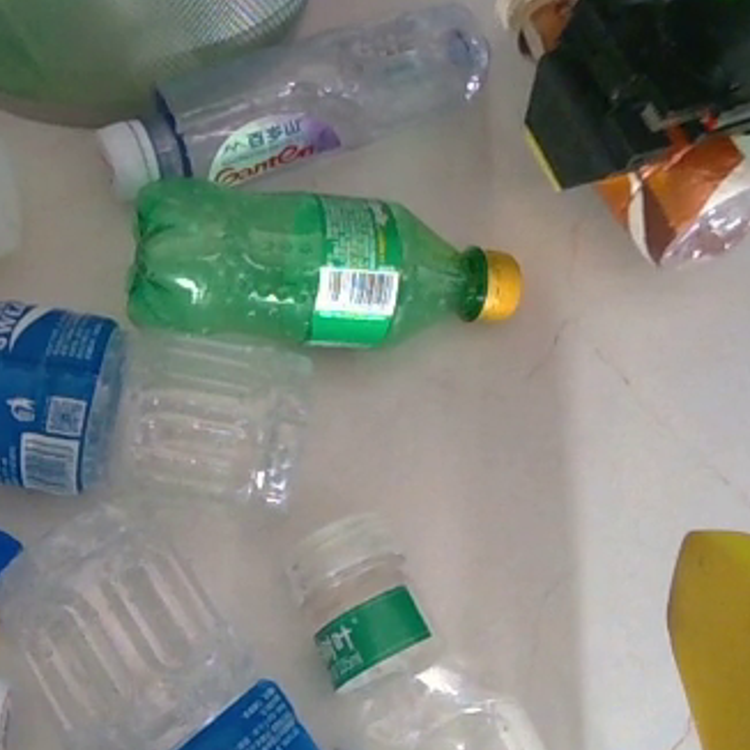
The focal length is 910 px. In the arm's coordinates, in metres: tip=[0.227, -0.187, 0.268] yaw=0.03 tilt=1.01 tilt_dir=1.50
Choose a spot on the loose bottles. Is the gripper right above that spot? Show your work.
Loose bottles: at (72, 408)
Where the gripper would land: (223, 724)
Offset right in the image ~ -0.053 m
Offset up in the image ~ 0.091 m
Image right, in the arm's axes = (cos(yaw), sin(yaw)) = (cos(0.03), sin(0.03)) = (1.000, 0.030)
Image up, in the arm's axes = (-sin(yaw), cos(yaw)) = (-0.030, 1.000)
Move = offset right * image right + offset up * image up = -0.053 * (1.000, 0.030) + 0.091 * (-0.030, 1.000) = (-0.056, 0.089) m
Goal = tip + move = (0.227, -0.187) + (-0.056, 0.089) = (0.171, -0.098) m
Distance to move = sqrt((-0.056)**2 + 0.089**2) = 0.105 m
Lined up (within 0.02 m)? 0.105 >= 0.02, so no
